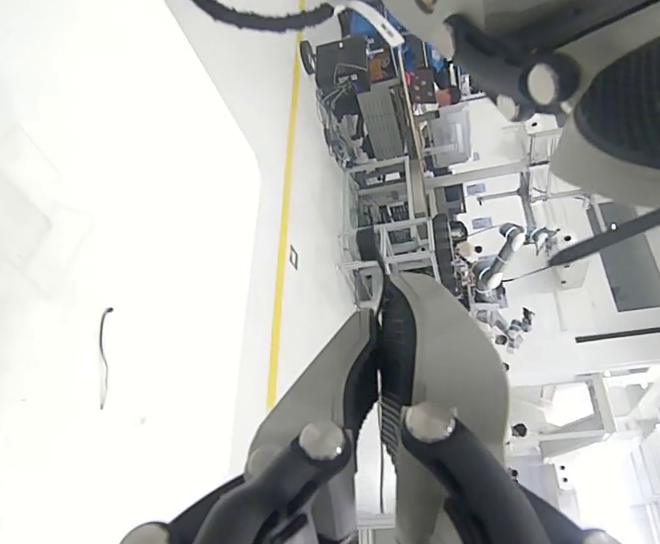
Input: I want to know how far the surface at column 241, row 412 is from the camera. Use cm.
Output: Around 208 cm
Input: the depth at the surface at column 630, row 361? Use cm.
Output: Around 553 cm
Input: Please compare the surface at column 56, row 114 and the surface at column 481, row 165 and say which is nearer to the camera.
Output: The surface at column 56, row 114
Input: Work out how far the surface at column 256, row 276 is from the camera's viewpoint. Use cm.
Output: Around 251 cm
